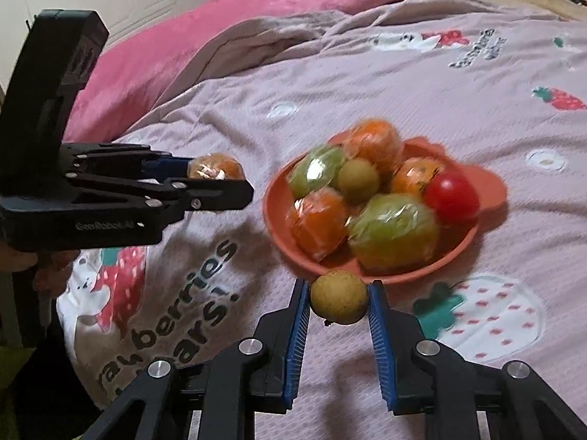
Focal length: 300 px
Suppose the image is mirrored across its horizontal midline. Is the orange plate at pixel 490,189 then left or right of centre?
right
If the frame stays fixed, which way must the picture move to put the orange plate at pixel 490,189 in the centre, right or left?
left
